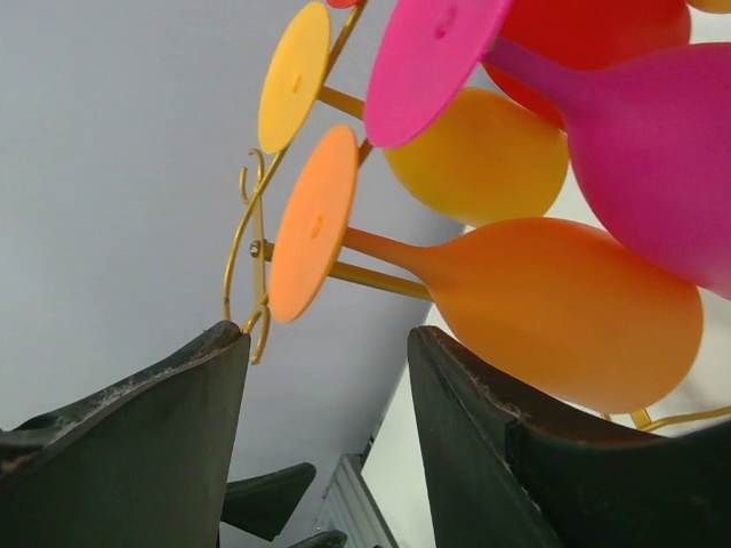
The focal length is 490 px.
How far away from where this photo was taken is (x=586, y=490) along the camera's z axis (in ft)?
0.171

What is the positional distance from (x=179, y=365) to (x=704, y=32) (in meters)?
0.522

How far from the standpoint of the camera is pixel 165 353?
625 mm

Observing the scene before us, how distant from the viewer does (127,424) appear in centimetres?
7.3

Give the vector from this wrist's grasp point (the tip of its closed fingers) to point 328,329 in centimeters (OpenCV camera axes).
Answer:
(-4.2, 6.2, 55.5)

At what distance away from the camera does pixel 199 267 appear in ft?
1.987

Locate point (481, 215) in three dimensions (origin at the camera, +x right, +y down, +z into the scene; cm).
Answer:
(6.9, -3.5, 30.0)

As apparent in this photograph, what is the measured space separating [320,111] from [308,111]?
0.404 metres

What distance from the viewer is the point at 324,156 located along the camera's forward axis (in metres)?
0.179

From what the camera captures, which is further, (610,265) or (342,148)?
(610,265)

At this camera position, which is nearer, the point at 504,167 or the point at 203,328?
the point at 504,167

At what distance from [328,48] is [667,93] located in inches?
5.16

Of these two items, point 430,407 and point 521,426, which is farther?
point 430,407

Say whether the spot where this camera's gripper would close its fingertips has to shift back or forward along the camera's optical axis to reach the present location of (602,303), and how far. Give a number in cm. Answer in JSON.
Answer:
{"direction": "forward", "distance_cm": 5.1}

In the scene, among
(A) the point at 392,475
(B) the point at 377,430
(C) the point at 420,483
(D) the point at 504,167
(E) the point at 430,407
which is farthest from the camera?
(B) the point at 377,430

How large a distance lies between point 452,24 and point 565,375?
0.475 ft

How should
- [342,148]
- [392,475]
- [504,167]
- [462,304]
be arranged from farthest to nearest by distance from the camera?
[392,475]
[504,167]
[462,304]
[342,148]

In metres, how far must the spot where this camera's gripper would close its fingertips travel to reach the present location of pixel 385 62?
0.090

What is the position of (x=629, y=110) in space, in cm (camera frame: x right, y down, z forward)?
(7.7, -4.8, 14.7)

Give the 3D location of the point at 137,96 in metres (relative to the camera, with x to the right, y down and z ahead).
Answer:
(-0.249, -0.194, 0.519)

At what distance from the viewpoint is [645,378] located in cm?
21.1

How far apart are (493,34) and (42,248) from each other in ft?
1.901

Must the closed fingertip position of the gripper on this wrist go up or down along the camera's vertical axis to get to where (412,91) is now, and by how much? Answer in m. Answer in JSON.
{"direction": "up", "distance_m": 0.067}

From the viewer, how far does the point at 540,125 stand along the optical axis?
0.281m

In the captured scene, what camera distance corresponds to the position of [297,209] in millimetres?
192

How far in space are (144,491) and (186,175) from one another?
1.789ft

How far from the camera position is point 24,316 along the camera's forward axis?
54.6 cm
